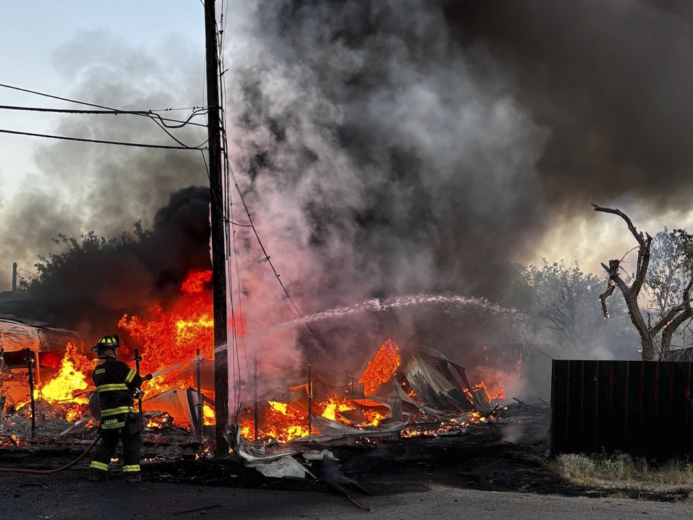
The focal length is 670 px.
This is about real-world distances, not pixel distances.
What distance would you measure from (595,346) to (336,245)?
2787cm

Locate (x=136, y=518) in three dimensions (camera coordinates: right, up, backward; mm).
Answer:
(-2119, -2607, -6788)

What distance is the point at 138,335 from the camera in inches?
716

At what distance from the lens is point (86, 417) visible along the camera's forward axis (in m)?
13.8

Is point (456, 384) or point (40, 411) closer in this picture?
point (40, 411)

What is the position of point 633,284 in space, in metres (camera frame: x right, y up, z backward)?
(5.36, -0.45, -12.55)

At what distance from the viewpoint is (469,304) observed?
2839 centimetres

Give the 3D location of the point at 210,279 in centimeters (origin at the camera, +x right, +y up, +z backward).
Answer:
(-396, -57, -1952)

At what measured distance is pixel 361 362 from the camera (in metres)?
20.5

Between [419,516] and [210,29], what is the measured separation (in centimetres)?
834

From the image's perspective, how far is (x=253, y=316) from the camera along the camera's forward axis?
1776cm

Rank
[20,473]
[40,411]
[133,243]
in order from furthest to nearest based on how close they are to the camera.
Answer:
[133,243]
[40,411]
[20,473]

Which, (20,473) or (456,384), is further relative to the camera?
(456,384)

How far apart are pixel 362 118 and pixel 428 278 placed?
637cm

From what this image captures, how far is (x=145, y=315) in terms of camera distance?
2005cm

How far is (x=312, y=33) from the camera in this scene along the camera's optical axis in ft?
73.0

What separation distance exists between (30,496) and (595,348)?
4007 centimetres

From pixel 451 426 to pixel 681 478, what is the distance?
8.10 m

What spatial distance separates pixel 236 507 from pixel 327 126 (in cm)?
1545

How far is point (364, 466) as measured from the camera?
36.2 feet

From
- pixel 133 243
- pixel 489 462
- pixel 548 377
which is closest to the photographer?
pixel 489 462

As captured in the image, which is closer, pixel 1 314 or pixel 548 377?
pixel 1 314

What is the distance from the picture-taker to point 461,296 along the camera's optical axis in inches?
1087
